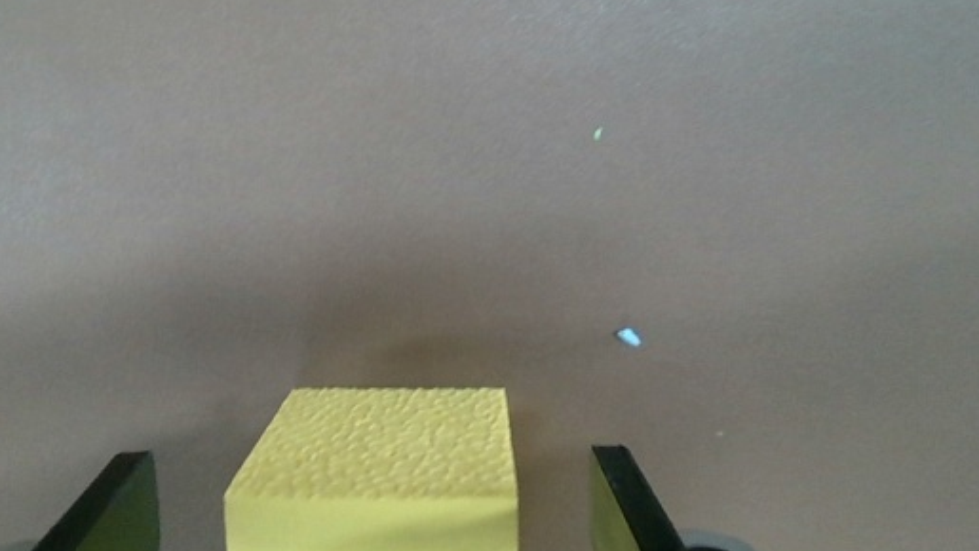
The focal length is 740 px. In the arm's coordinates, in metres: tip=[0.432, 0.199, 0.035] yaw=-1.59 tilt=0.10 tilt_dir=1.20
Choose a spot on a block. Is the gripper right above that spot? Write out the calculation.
Block: pixel (373, 500)
Going straight down, the gripper lands at: (374, 462)
Error right in the picture ~ 0.002 m
Error up in the picture ~ 0.000 m
Picture right, in the arm's axes = (cos(yaw), sin(yaw)) = (cos(-1.59), sin(-1.59)) = (-0.019, -1.000)
Picture up, in the arm's axes = (-sin(yaw), cos(yaw)) = (1.000, -0.019)
Move = error right * picture right + error up * picture up = 0.002 * (-0.019, -1.000) + 0.000 * (1.000, -0.019) = (0.000, -0.002) m
Target = tip + move = (0.432, 0.199) + (0.000, -0.002) = (0.432, 0.197) m
Length of the move = sqrt(0.000**2 + (-0.002)**2) = 0.002 m
Lined up (within 0.02 m)? 0.002 < 0.02, so yes
